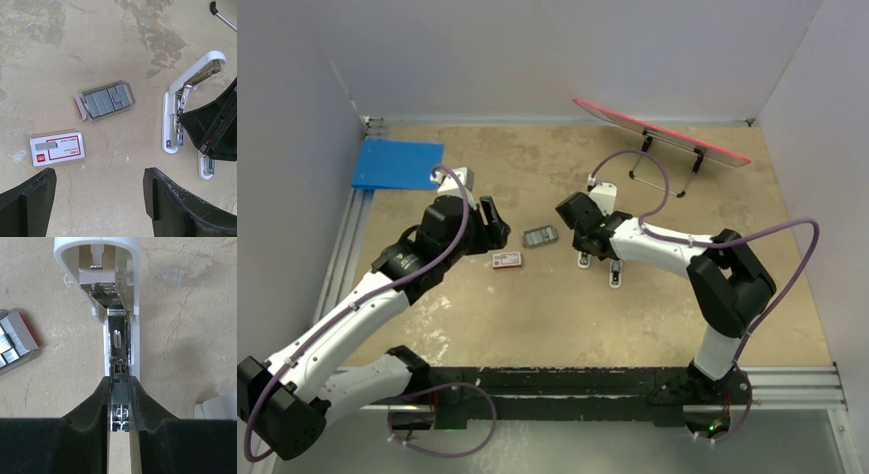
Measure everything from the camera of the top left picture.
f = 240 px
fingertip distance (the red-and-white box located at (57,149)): 17.5 centimeters
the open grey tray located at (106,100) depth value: 35.2 centimeters
